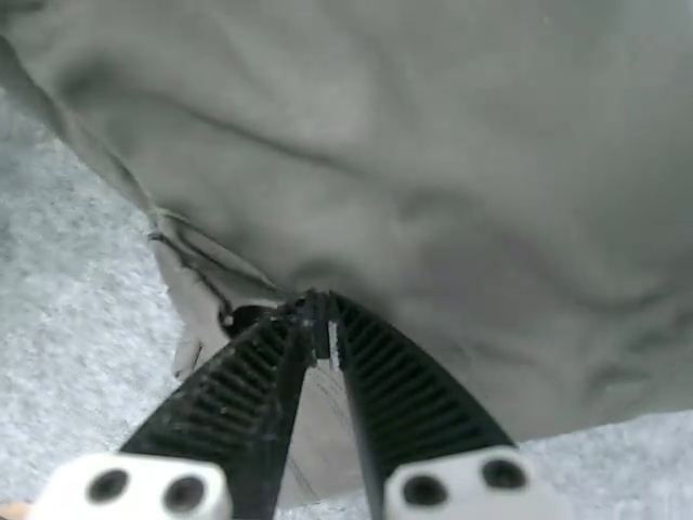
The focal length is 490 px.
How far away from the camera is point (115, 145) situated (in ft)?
0.479

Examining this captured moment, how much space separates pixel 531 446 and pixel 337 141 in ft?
0.490

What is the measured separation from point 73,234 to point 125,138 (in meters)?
0.046

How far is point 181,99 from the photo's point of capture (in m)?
0.141

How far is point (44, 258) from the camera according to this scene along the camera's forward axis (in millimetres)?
175

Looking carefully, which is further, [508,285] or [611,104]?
[508,285]

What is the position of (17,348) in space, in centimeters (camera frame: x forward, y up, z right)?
(19.8, -3.8, -12.9)

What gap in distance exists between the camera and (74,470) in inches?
2.97

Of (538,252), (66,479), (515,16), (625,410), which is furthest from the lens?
(625,410)

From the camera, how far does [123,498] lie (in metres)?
0.071

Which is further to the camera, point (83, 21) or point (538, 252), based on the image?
point (538, 252)

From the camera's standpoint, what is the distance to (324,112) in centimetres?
13.9

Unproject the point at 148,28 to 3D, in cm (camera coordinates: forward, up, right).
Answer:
(13.1, 5.9, -5.1)

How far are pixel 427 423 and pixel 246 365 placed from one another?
38 millimetres

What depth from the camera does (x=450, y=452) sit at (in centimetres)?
8.3

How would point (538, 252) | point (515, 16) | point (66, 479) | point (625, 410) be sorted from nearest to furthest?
1. point (66, 479)
2. point (515, 16)
3. point (538, 252)
4. point (625, 410)

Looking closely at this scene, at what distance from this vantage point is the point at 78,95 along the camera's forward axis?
0.139 metres

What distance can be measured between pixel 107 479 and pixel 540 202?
0.128m

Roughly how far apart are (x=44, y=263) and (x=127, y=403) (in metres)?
0.069

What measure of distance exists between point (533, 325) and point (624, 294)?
0.029 metres

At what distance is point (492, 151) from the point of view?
0.465 ft

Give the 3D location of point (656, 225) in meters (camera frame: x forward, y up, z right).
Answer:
(0.147, 0.008, 0.094)

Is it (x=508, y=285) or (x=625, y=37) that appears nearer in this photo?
(x=625, y=37)
